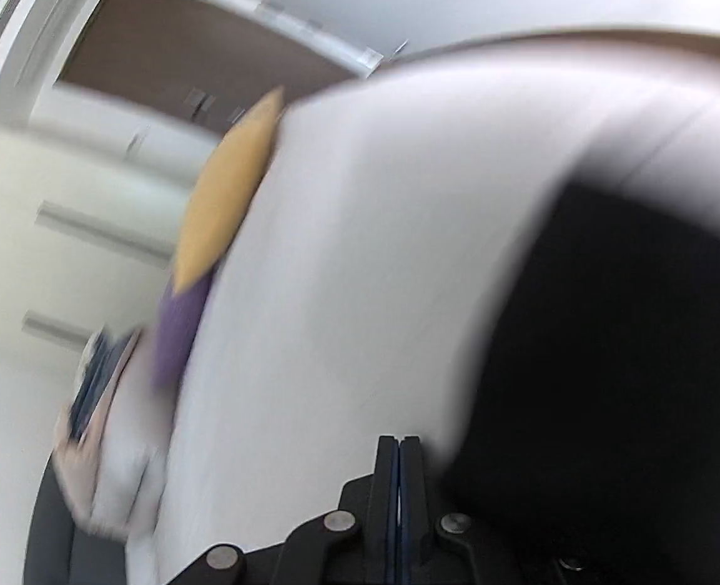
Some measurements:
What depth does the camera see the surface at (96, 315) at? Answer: about 2.26 meters
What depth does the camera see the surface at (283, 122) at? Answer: about 0.72 meters
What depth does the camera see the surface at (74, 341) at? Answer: about 2.23 meters
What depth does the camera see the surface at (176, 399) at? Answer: about 1.04 meters
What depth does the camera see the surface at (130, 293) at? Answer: about 2.32 meters
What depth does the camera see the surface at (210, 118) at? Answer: about 2.59 meters
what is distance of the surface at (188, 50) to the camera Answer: about 2.28 meters
